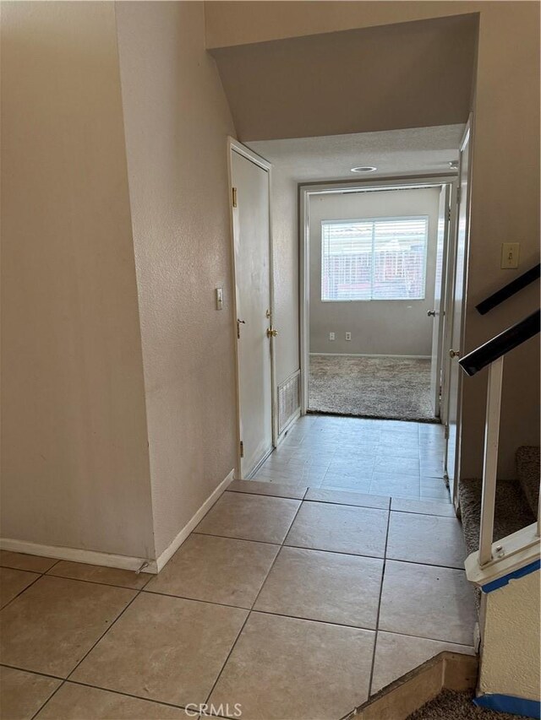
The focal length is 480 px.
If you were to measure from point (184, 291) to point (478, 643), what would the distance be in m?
1.70

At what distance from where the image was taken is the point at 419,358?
7008mm

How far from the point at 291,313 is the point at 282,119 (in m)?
1.86

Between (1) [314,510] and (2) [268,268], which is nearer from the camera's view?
(1) [314,510]

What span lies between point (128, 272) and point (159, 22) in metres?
1.01

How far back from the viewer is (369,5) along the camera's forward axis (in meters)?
2.05

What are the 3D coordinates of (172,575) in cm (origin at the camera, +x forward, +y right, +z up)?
(192, -39, -87)

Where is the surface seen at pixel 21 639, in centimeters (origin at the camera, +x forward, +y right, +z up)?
(162, -84, -95)

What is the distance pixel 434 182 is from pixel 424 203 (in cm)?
307

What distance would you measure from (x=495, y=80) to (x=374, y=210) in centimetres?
506

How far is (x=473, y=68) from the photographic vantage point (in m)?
2.17

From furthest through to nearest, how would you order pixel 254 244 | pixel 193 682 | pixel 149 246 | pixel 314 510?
pixel 254 244
pixel 314 510
pixel 149 246
pixel 193 682

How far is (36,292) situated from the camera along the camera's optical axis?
1859 mm

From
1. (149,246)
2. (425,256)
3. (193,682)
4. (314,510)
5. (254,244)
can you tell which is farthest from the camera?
(425,256)

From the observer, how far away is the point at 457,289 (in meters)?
2.60

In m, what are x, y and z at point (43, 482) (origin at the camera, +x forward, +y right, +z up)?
(2.04, -0.97, -0.52)

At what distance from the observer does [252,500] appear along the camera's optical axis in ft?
8.29

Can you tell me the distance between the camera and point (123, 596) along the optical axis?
1.81 metres

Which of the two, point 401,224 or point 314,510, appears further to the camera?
point 401,224

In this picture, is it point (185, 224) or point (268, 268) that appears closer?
point (185, 224)

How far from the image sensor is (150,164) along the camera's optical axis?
5.98 feet

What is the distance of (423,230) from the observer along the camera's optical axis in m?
6.79

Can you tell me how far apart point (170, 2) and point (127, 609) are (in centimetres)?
238
